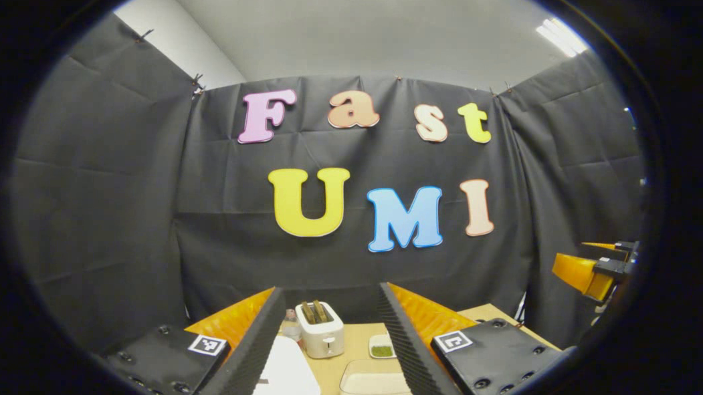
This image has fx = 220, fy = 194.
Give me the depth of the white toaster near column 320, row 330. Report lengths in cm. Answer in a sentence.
The white toaster near column 320, row 330 lies at roughly 53.8 cm from the camera.
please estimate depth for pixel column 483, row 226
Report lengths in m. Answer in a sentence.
The estimated depth of pixel column 483, row 226 from the camera is 0.950 m.
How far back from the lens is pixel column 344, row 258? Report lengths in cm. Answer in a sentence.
Relative to the camera, pixel column 344, row 258 sits at a depth of 92.1 cm.
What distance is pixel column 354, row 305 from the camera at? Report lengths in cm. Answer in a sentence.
Seen from the camera, pixel column 354, row 305 lies at a depth of 90.4 cm.
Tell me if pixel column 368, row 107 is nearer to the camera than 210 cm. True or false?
true
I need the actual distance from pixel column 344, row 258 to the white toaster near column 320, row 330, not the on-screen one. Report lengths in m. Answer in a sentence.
Measured point to point, pixel column 344, row 258 and the white toaster near column 320, row 330 are 0.417 m apart.
